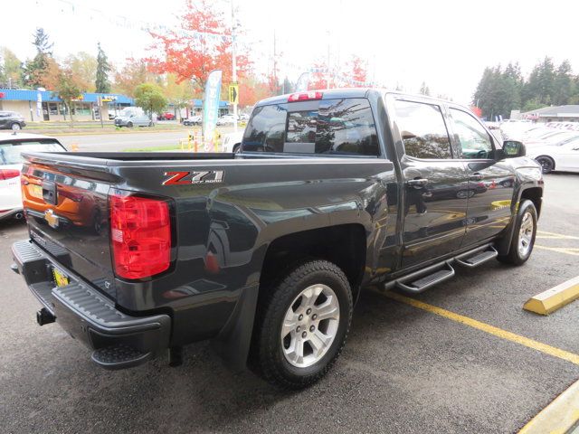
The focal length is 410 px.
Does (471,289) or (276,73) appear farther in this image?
(276,73)

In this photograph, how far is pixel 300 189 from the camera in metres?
2.38

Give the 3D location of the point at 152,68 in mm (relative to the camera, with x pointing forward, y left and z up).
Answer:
(20672, 6937, 7532)

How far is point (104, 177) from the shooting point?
1.91 metres

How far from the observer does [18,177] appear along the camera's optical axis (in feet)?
20.0

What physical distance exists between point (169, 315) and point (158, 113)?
168 ft

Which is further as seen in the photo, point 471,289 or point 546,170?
point 546,170

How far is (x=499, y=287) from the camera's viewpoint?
4.46 metres

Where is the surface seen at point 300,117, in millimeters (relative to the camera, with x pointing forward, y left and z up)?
(3602, -100, 874)

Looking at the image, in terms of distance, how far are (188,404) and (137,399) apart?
0.33 metres

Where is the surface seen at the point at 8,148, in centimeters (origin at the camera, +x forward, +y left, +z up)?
(604, 415, 101)

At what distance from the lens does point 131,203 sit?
181 centimetres

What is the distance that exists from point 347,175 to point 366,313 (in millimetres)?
1675

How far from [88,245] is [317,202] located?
4.21ft

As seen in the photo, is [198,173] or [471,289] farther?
[471,289]

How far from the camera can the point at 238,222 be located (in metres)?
2.08

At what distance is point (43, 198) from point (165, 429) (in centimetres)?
158

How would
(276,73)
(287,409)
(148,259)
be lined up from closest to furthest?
(148,259) < (287,409) < (276,73)

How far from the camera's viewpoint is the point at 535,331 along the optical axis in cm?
345

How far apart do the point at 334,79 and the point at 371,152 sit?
91.9 feet

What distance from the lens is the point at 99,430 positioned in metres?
2.27

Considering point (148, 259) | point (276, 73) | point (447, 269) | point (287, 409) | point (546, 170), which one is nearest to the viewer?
point (148, 259)

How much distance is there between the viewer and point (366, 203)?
278cm
